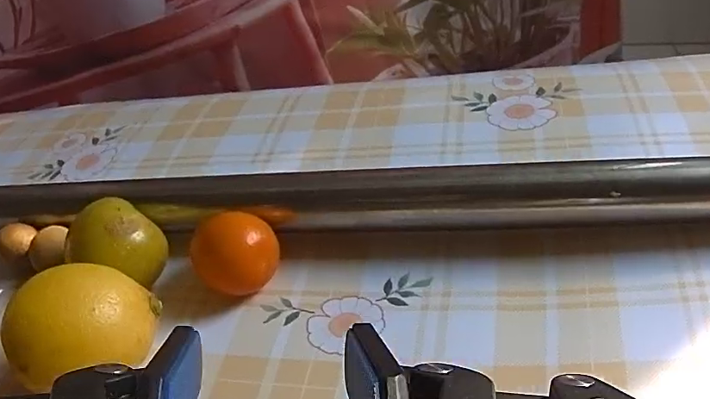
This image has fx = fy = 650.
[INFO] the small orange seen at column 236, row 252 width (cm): 4
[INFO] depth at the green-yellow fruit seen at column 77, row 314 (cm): 23
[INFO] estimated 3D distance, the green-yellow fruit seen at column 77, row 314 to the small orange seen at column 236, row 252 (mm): 71
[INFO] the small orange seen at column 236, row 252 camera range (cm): 26
